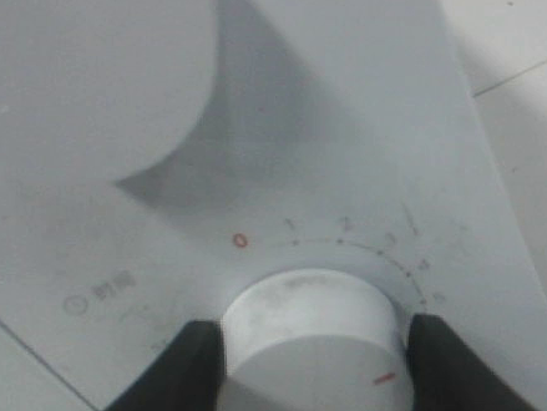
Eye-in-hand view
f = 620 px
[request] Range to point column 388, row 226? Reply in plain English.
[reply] Point column 388, row 226 has a depth from the camera of 0.109m.
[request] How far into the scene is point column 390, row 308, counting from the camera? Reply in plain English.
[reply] Looking through the camera, point column 390, row 308 is about 0.114m away.
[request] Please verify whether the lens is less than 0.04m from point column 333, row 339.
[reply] no
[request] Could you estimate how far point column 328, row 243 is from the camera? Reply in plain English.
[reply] The estimated depth of point column 328, row 243 from the camera is 0.109m.
